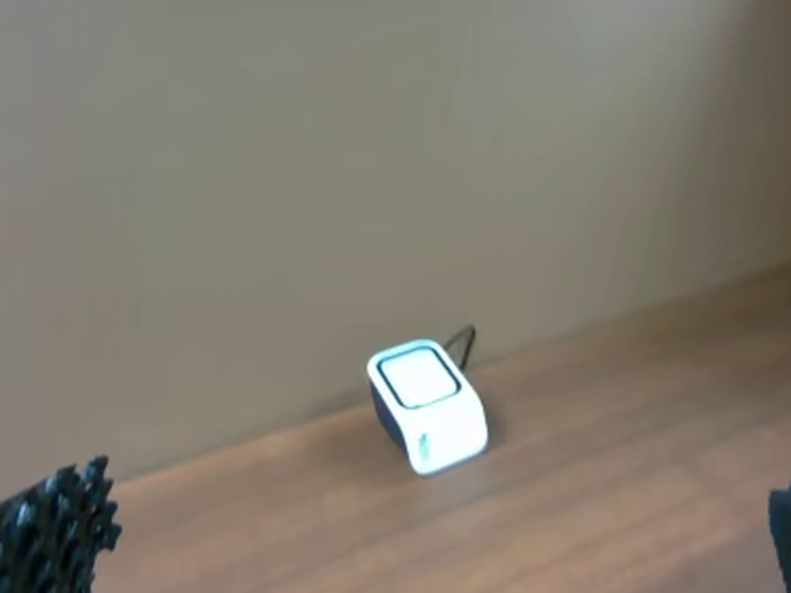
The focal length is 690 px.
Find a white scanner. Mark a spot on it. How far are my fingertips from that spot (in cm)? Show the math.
Where the fingertips would meet: at (433, 508), depth ≈ 9.5 cm
White scanner: at (427, 404), depth ≈ 69.9 cm
Forward = object depth − fingertip depth = 69.9 − 9.5 = 60.4 cm
Right of the fingertips ≈ -1.2 cm
Down from the fingertips ≈ 10.7 cm
Distance = √(forward² + right² + down²) = √(60.4² + (-1.2)² + 10.7²) = 61.4 cm
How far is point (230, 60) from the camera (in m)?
0.67
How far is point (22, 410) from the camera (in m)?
0.68
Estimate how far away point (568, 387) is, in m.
0.82
